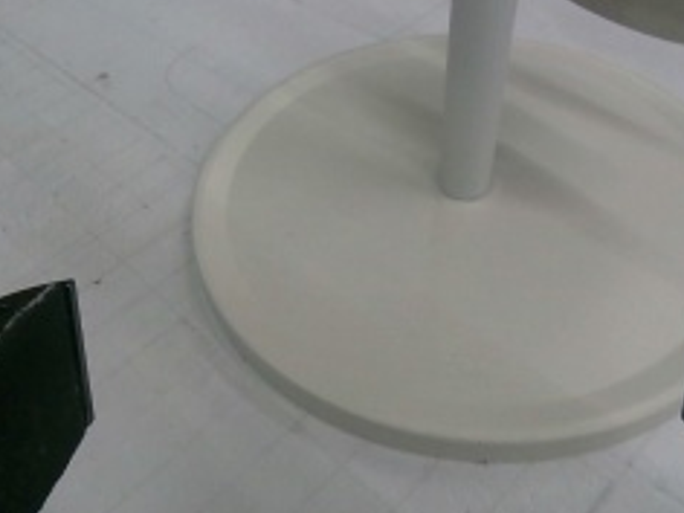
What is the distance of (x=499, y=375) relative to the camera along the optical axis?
0.185 m

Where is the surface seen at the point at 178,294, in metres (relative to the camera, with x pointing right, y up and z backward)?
(-0.060, -0.014, -0.227)

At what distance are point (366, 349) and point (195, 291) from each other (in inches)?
2.79

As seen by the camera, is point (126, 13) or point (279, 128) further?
point (126, 13)

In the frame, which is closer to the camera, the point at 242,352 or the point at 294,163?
the point at 242,352

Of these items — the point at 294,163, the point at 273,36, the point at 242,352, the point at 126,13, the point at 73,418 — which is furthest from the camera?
the point at 126,13

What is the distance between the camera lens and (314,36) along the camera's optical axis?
1.106ft

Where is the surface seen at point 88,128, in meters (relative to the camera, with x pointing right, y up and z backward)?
(-0.120, 0.060, -0.296)

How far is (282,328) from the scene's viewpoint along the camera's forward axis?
201 mm

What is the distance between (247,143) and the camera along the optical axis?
26.3cm

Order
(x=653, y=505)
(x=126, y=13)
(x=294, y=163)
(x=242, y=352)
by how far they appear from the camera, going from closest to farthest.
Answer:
(x=653, y=505), (x=242, y=352), (x=294, y=163), (x=126, y=13)

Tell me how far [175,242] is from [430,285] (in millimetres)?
101

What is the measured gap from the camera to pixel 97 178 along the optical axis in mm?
271

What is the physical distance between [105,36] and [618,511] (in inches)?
13.24

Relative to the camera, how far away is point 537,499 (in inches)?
6.77

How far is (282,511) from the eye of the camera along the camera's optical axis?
0.173 meters

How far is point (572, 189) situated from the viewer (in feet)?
0.765

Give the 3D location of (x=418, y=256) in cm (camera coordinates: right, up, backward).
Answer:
(2.6, 0.0, -21.8)

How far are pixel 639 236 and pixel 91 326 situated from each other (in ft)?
0.628

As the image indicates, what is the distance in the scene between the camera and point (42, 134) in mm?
295

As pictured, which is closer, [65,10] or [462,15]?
[462,15]
